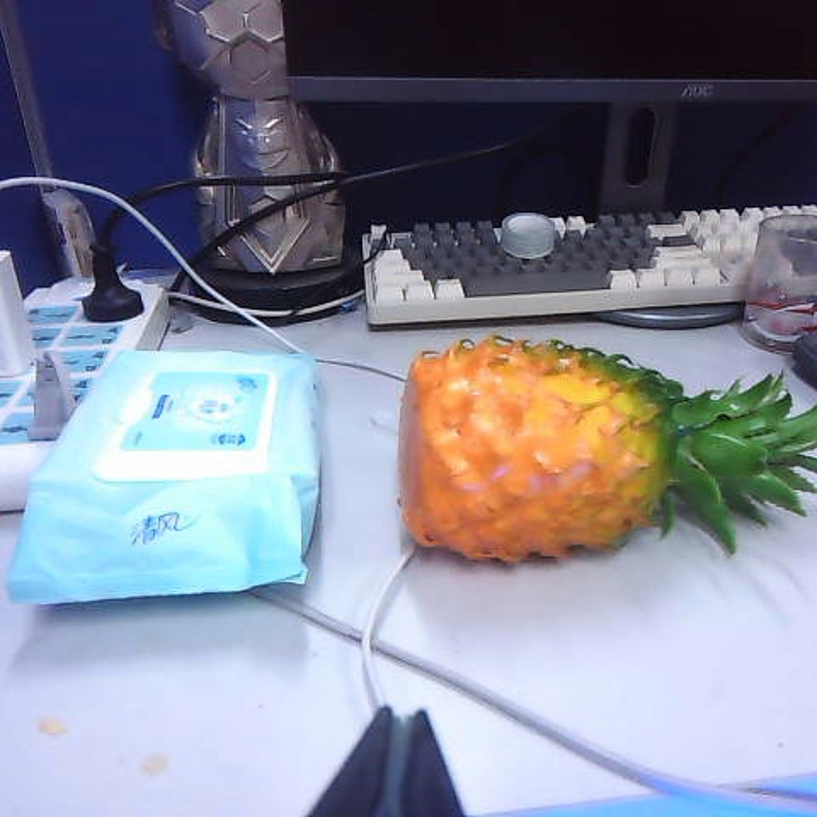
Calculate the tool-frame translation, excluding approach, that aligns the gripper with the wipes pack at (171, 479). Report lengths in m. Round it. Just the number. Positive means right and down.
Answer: (-0.13, 0.11)
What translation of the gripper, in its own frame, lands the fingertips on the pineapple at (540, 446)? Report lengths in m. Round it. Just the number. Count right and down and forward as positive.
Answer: (0.03, 0.09, 0.21)
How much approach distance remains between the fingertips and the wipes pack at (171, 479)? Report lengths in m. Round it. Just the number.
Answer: 0.21
